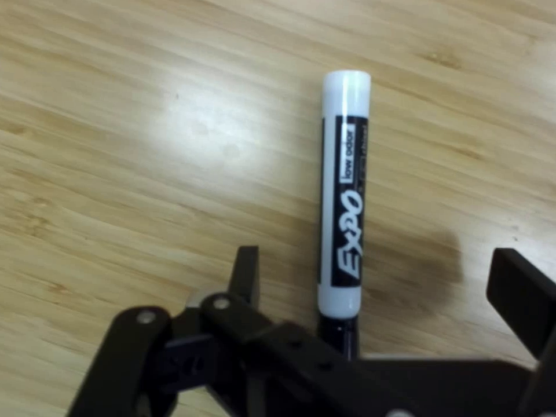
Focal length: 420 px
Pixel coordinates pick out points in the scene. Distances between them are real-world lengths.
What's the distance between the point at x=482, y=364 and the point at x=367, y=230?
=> About 7.9 cm.
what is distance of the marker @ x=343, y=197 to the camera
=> About 14.4 cm.
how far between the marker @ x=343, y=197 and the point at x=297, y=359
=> About 7.0 cm.
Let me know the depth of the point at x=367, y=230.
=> About 16.7 cm.
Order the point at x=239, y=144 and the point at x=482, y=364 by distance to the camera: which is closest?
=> The point at x=482, y=364.
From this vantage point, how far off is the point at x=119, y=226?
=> About 17.0 cm.
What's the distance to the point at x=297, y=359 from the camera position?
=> About 8.6 cm.
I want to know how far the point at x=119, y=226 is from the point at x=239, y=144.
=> About 5.7 cm.
